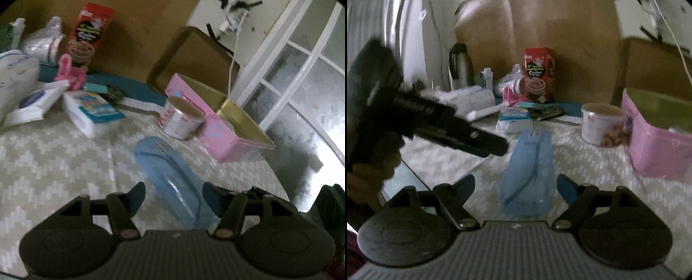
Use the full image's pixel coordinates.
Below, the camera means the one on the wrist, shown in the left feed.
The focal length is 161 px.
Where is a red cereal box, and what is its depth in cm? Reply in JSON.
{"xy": [91, 32], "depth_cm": 26.8}
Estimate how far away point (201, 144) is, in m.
0.342
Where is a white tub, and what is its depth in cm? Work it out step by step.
Location: (180, 119)
Edge pixels: (163, 107), (196, 131)
Apparent span = √((196 - 163)² + (131 - 107)²) = 41 px
True span ≈ 7.9 cm
Distance = focal length · true span / apparent span = 161 · 7.9 / 41 = 31.0 cm
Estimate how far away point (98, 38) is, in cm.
29.0
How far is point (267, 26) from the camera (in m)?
0.527
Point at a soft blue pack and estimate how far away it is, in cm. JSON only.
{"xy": [170, 178], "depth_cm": 18.3}
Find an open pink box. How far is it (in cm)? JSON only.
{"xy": [217, 127], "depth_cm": 32.4}
